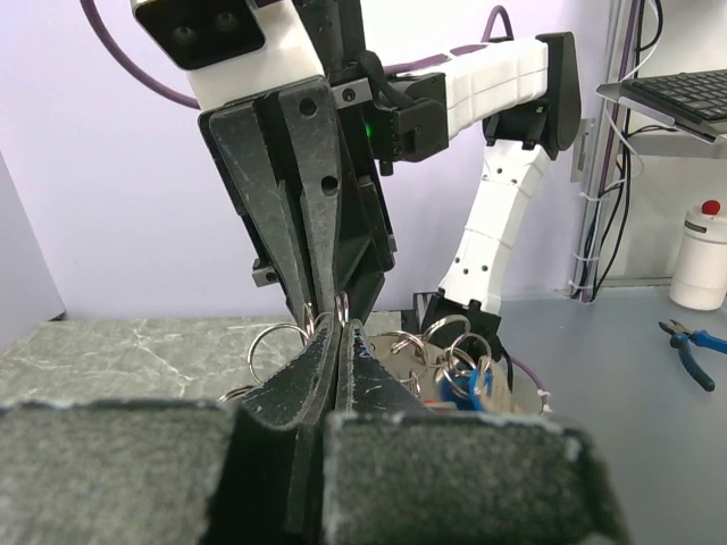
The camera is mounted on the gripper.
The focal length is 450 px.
viewer distance to the point at column 127, row 355 (cm): 73.7
larger camera distance the point at column 439, row 156 or the point at column 397, row 400: point at column 439, row 156
the point at column 397, row 400 / the point at column 181, row 45 distance (cm): 16.4
the point at column 43, row 308 depth estimate (cm): 85.8
the point at column 92, row 256 depth from viewpoint (cm): 85.1
